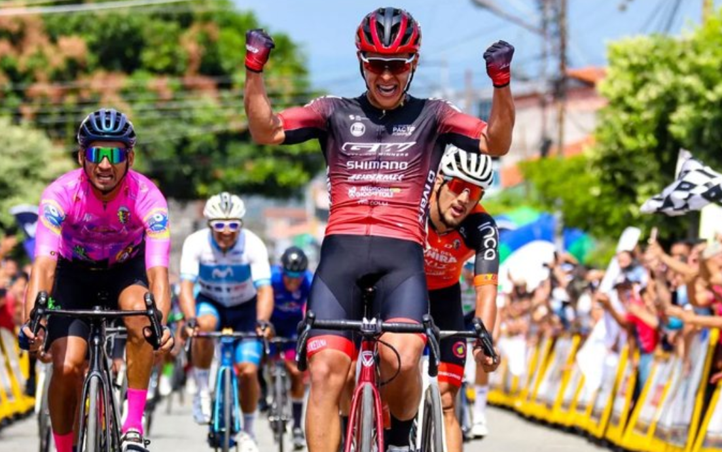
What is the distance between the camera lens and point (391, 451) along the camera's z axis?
8.41 meters

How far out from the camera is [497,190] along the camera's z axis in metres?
61.6

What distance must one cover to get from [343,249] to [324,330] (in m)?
0.47

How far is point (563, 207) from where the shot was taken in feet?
146

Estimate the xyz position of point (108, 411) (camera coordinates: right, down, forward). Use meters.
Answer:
(-1.36, 0.99, 8.93)

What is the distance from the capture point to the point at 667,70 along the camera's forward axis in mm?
30922

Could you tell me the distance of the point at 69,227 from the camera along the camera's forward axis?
31.3 feet

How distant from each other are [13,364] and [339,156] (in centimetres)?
1290

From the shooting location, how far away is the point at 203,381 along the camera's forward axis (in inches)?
563

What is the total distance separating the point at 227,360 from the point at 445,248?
394 centimetres

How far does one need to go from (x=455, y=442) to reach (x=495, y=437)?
7.95 m

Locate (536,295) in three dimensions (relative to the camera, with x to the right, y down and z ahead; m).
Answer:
(2.38, 0.94, 22.61)

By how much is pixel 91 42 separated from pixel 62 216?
45.7 meters

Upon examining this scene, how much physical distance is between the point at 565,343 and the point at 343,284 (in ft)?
43.3

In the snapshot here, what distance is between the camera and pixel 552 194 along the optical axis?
1843 inches

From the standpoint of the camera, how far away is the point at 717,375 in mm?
13461

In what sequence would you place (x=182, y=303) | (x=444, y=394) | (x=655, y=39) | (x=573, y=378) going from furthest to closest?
1. (x=655, y=39)
2. (x=573, y=378)
3. (x=182, y=303)
4. (x=444, y=394)

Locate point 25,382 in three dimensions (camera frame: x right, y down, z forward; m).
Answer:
(-4.22, 1.97, 20.91)

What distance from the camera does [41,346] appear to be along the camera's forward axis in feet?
29.7

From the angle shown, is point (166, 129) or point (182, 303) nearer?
point (182, 303)

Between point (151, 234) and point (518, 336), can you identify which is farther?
point (518, 336)

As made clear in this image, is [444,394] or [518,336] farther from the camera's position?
[518,336]

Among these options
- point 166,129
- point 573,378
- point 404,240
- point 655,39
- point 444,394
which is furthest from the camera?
point 166,129
